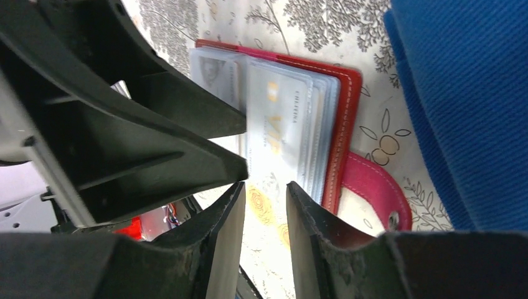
The straight-line distance between the gripper tips and the card holder located at <348, 76> is 3 inches.
With the gripper as reference, the blue cloth located at <459, 40> sits to the right.
